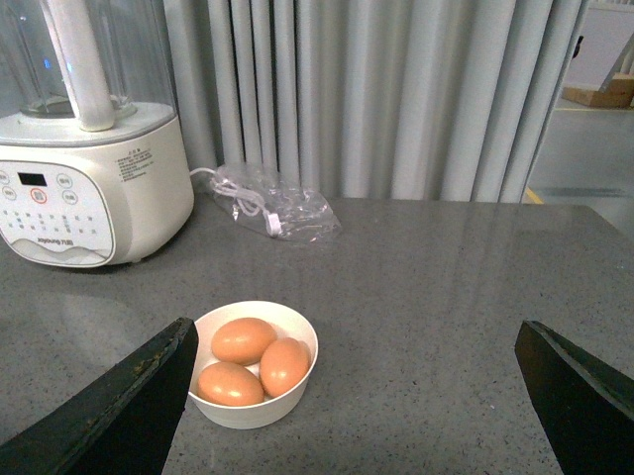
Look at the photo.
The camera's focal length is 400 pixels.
fingertips to the white bowl at (256, 410) along approach axis	11.3 centimetres
L/R of the white bowl at (256, 410) w.r.t. gripper	left
